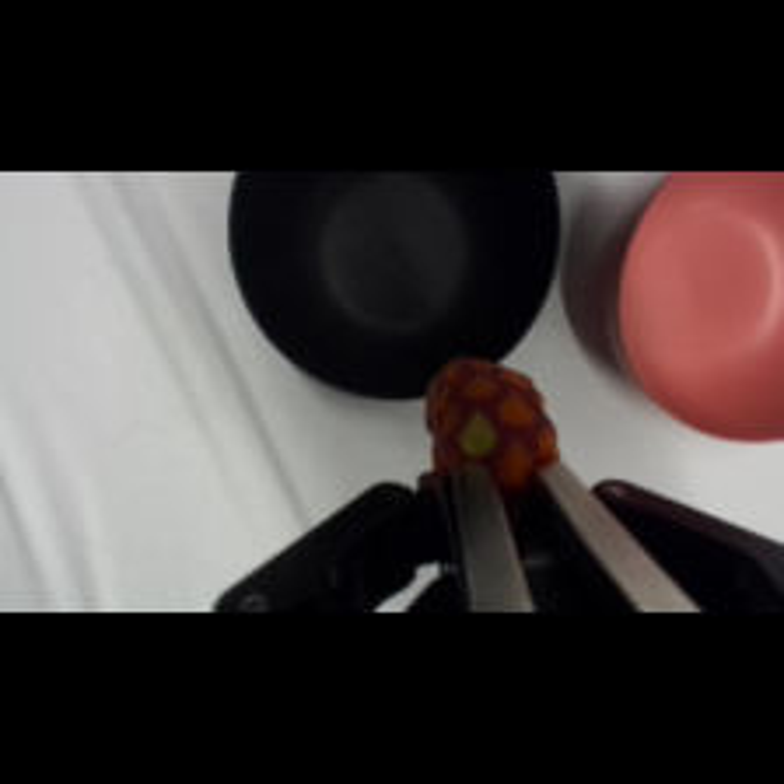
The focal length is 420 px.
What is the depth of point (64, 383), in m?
0.299
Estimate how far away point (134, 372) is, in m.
0.298
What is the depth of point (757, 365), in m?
0.285
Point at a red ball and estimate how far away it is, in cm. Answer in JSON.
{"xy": [491, 425], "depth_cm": 11.6}
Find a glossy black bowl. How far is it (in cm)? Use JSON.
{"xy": [393, 278], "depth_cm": 28.4}
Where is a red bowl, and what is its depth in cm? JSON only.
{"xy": [708, 299], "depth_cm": 28.7}
